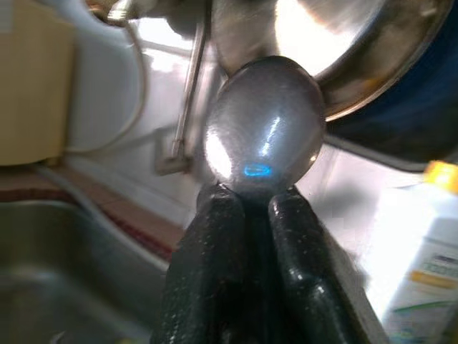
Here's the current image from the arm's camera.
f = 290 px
**Question:** What width must the gripper clear to close on the spoon? Roughly is fine.
**Answer:** The spoon: about 4 cm.

**Question:** Give me the depth of the spoon. Roughly is fine.
**Answer:** I'd estimate 9 cm.

